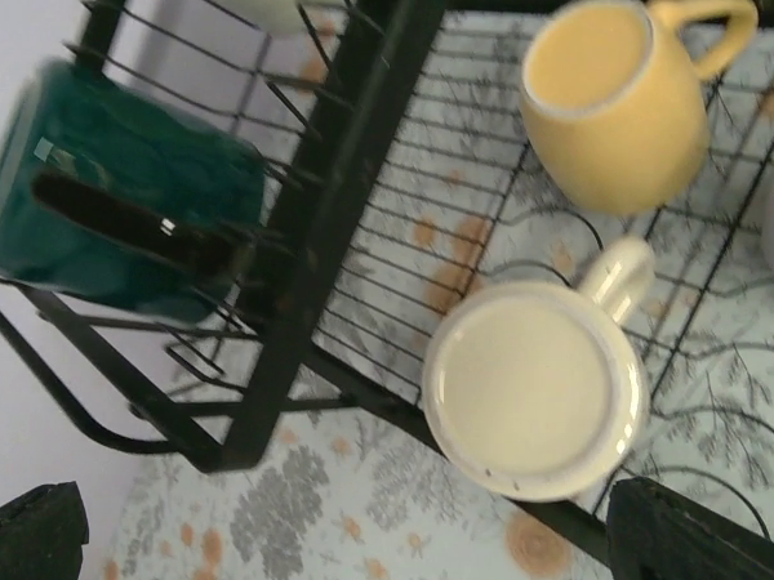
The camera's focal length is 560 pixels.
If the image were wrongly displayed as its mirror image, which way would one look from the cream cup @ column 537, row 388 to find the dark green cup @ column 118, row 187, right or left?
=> right
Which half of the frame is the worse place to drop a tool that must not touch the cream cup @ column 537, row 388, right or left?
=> right
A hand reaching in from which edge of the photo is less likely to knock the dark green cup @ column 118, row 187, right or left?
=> right
